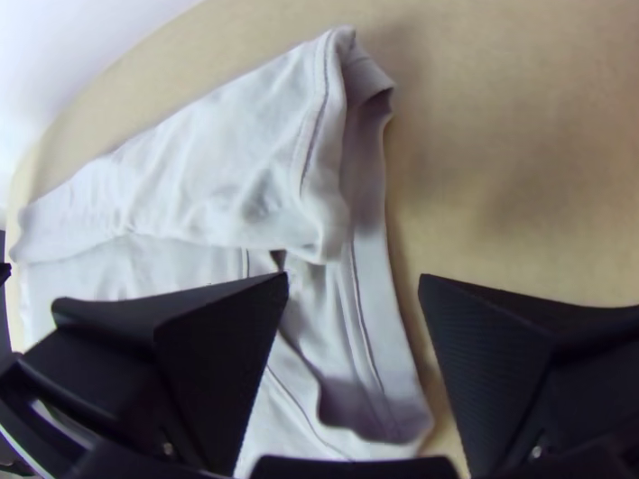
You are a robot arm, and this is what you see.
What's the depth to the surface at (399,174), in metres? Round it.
Looks like 0.15m.

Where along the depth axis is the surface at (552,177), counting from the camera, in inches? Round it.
The camera is 5in from the surface at (552,177).

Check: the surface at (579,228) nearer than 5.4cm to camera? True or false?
False

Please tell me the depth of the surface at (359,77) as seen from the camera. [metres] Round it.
It's 0.14m away.

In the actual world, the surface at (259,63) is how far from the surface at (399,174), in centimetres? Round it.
Just about 13cm.

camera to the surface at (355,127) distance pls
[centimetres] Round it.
The camera is 15cm from the surface at (355,127).

